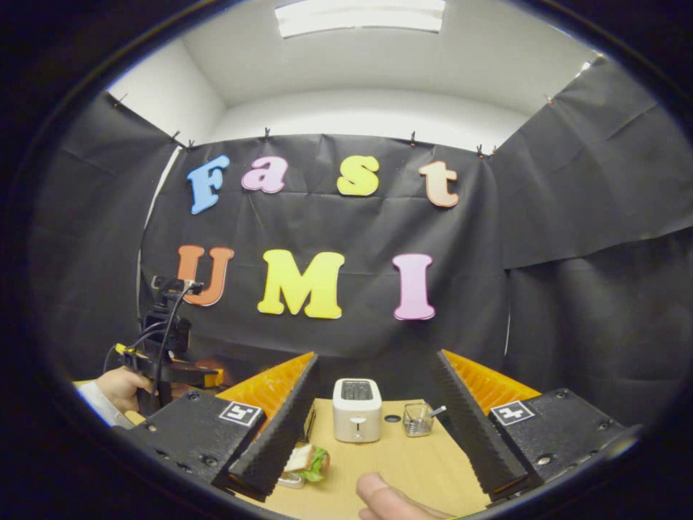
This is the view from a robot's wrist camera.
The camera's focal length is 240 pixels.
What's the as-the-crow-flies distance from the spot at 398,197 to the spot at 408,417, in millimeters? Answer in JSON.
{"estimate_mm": 993}
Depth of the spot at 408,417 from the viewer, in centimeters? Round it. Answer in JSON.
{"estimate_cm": 54}
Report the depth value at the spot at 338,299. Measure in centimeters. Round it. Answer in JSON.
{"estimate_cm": 92}
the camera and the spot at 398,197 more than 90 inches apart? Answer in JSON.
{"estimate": false}
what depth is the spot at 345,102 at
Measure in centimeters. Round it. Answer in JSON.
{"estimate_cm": 123}
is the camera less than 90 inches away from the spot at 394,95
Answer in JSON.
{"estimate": true}
